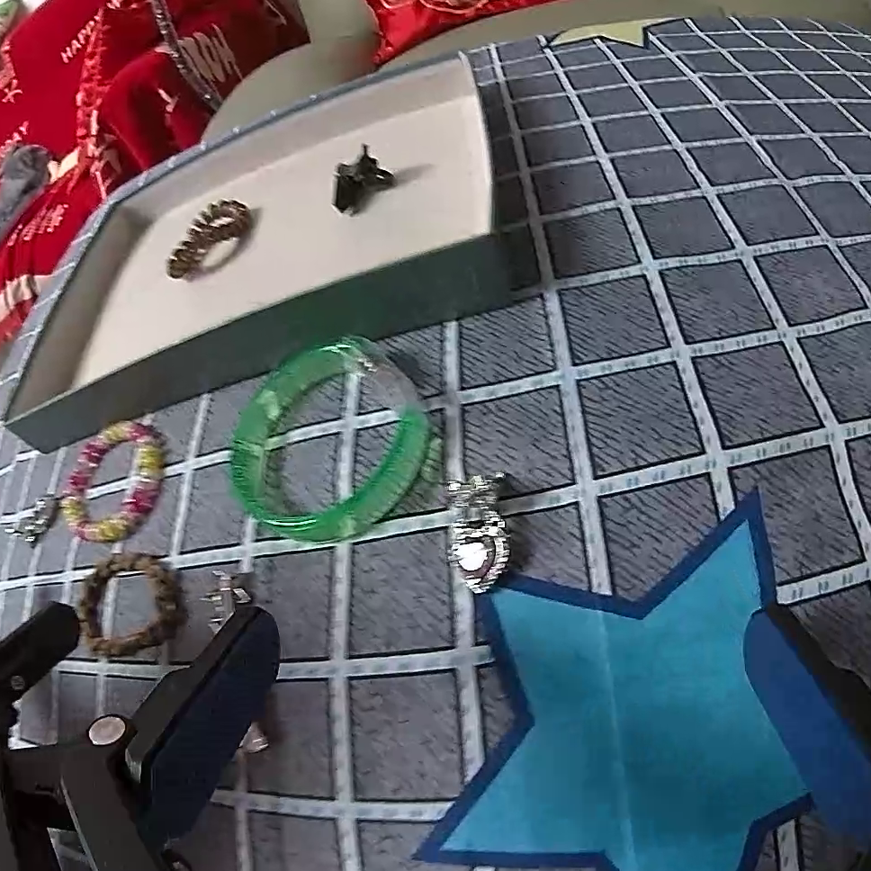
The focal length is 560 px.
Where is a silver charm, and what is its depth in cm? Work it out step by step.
Location: (477, 528)
Edges: (450, 537), (506, 531)
Span in pixels = √((506 − 450)² + (537 − 531)²) = 56 px
True span ≈ 1.7 cm
Depth = focal length × true span ÷ span in pixels = 560 × 1.7 ÷ 56 = 17.0 cm
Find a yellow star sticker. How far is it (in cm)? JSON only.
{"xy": [626, 32], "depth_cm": 32.7}
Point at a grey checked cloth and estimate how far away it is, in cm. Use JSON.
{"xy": [786, 276], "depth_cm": 18.3}
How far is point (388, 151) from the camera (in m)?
0.283
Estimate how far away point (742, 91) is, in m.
0.256
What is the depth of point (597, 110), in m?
0.267
